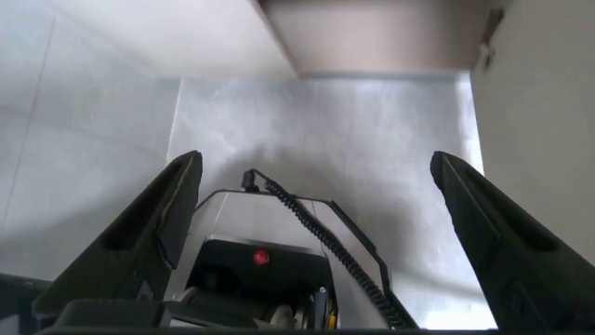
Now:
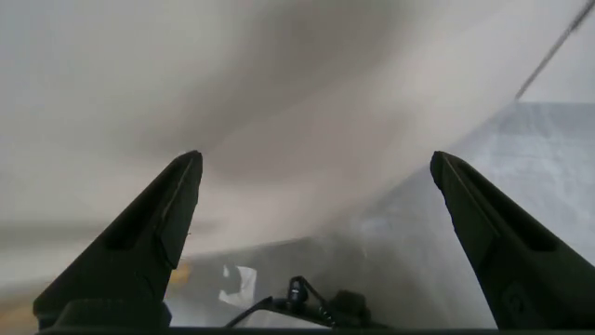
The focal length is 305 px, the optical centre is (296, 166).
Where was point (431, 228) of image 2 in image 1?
[410, 188]
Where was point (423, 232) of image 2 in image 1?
[403, 192]
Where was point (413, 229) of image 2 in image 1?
[395, 190]
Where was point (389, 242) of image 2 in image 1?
[374, 203]
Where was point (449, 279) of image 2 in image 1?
[426, 230]
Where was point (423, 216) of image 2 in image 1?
[403, 179]
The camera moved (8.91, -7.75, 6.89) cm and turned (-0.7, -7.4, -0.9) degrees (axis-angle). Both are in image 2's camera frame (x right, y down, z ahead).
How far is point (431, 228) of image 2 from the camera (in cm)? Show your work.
In image 1: (410, 188)
Lens distortion: small
Without the rotation = (410, 188) rotated by (0.7, 7.4, 0.9) degrees = (457, 188)
Parallax in y = 188 - 228 = -40 px
Pixels from centre = 188 - 166 = 22 px
Depth = (focal length * move down - pixels from centre * move ahead) / parallax = (305 * (-7.75) - 22 * 6.89) / (-40) = (-2363.75 - 151.58) / (-40) = -2515.33 / (-40) = 62.9 cm
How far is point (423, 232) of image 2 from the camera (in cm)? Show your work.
In image 1: (403, 192)
Lens distortion: small
Without the rotation = (403, 192) rotated by (0.7, 7.4, 0.9) degrees = (449, 192)
Parallax in y = 192 - 232 = -40 px
Pixels from centre = 192 - 166 = 26 px
Depth = (focal length * move down - pixels from centre * move ahead) / parallax = (305 * (-7.75) - 26 * 6.89) / (-40) = (-2363.75 - 179.14) / (-40) = -2542.89 / (-40) = 63.6 cm
